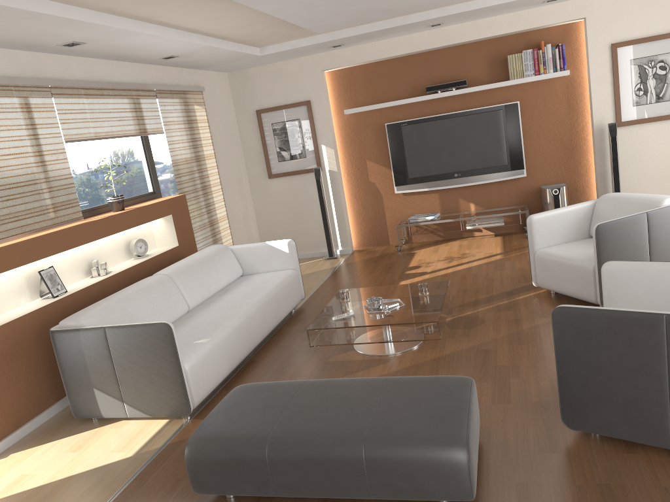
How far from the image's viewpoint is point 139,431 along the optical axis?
3.55 meters

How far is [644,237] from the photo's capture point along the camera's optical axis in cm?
415

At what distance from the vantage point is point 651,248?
4184 mm

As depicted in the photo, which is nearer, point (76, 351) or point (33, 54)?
point (76, 351)

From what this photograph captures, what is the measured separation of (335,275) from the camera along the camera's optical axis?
653 cm

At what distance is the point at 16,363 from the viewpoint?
3.77 m

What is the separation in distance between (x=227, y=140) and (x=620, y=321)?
18.6 feet

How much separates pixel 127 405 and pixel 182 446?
0.57 meters

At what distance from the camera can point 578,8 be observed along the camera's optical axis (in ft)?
20.3

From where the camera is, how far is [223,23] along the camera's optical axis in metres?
4.84

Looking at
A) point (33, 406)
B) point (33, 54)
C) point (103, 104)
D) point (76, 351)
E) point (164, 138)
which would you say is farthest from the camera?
point (164, 138)

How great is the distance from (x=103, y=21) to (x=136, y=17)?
35 centimetres

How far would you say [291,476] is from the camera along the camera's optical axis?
2.48m

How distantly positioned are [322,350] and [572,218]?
2.32 meters

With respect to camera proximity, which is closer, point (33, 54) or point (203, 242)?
point (33, 54)

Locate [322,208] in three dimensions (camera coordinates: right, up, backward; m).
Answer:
(-0.16, 0.53, -7.26)

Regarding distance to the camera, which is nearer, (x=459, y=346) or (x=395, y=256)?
(x=459, y=346)

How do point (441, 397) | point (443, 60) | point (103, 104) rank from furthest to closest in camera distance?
1. point (443, 60)
2. point (103, 104)
3. point (441, 397)

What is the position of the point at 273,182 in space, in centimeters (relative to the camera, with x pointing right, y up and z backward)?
(-80, 90, -759)

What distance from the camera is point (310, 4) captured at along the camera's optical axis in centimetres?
430

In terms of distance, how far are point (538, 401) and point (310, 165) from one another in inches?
193

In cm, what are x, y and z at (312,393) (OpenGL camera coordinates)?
(-11, -70, -285)

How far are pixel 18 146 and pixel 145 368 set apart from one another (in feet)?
6.17
